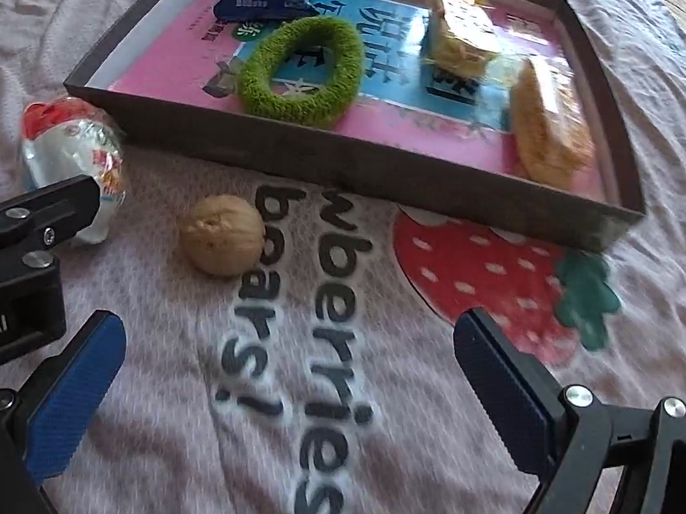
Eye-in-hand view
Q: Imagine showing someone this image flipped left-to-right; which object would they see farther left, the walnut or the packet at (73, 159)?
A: The walnut
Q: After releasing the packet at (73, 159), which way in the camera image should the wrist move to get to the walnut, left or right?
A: Right
